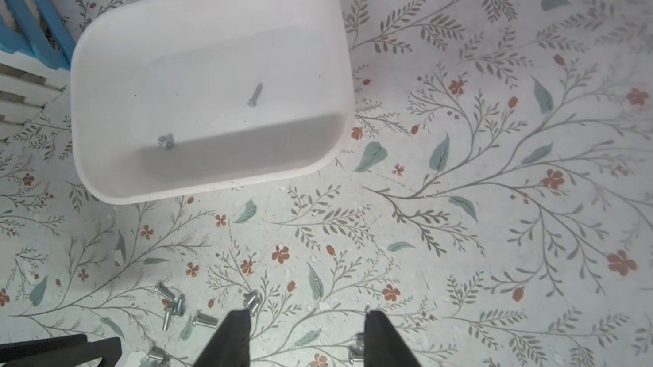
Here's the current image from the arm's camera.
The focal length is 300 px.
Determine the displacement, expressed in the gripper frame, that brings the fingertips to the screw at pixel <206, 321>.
9.7 centimetres to the left, 17.2 centimetres down and 13.0 centimetres forward
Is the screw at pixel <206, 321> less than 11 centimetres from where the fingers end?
Nope
